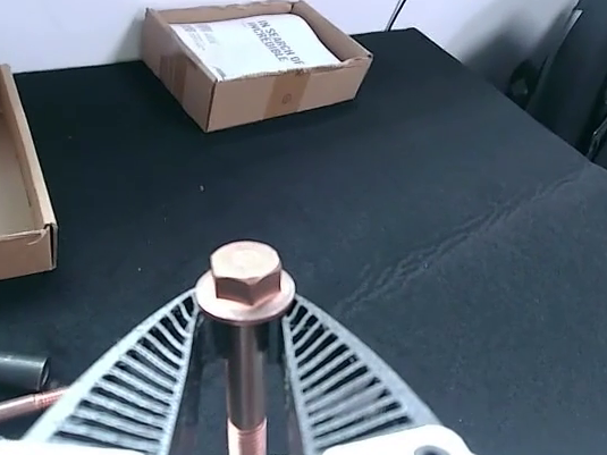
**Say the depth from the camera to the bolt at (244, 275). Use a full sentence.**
From where the picture was taken, the bolt at (244, 275) is about 114 millimetres away.

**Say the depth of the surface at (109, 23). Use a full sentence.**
From where the picture was taken, the surface at (109, 23) is about 503 millimetres away.

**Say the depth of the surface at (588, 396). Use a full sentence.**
From where the picture was taken, the surface at (588, 396) is about 412 millimetres away.

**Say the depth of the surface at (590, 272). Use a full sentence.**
From where the picture was taken, the surface at (590, 272) is about 543 millimetres away.

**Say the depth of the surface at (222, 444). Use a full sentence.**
From where the picture was taken, the surface at (222, 444) is about 295 millimetres away.

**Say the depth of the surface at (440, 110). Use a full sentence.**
From where the picture was taken, the surface at (440, 110) is about 711 millimetres away.

